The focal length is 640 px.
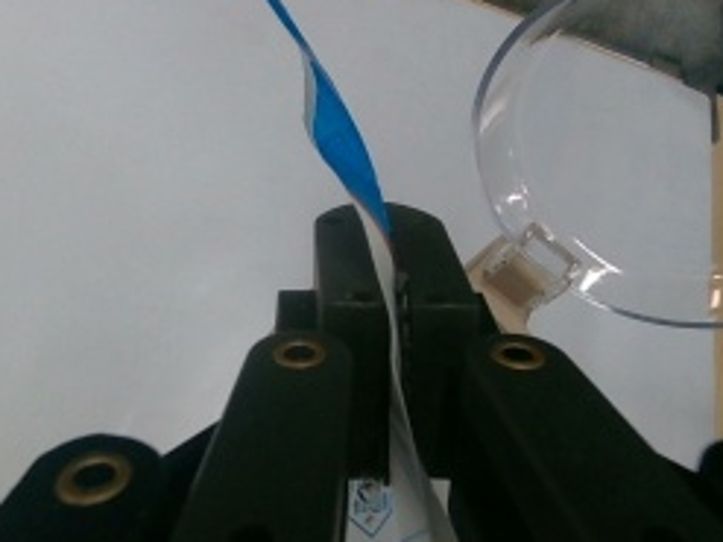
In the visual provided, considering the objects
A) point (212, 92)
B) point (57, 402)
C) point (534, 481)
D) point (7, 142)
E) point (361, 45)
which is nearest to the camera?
point (534, 481)

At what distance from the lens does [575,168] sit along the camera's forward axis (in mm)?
318

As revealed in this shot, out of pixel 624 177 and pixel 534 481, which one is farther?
pixel 624 177

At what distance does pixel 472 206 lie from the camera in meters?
0.293

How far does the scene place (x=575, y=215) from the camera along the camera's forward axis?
308 mm

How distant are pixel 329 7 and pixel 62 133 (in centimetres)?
14.2

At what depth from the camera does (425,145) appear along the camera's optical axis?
11.76 inches

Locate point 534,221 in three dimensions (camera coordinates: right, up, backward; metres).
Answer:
(0.041, 0.012, -0.154)

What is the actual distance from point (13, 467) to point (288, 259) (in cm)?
12.4

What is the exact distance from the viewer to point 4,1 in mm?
267

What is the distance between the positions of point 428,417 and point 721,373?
0.260 m

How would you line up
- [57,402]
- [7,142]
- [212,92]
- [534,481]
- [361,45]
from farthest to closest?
1. [361,45]
2. [212,92]
3. [7,142]
4. [57,402]
5. [534,481]

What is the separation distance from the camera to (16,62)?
25.8 centimetres

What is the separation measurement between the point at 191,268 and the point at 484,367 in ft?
0.616

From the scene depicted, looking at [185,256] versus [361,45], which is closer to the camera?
[185,256]

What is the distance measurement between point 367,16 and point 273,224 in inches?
4.98

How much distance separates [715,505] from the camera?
0.207 feet

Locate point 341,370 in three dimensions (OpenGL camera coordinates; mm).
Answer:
(-3, -12, -76)

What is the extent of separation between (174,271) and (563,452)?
0.204 meters

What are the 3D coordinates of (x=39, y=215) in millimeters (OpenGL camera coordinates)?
(-124, 21, -238)

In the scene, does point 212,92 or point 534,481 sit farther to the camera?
point 212,92

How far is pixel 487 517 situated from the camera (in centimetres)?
7.1

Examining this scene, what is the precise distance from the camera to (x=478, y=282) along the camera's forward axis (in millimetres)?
172
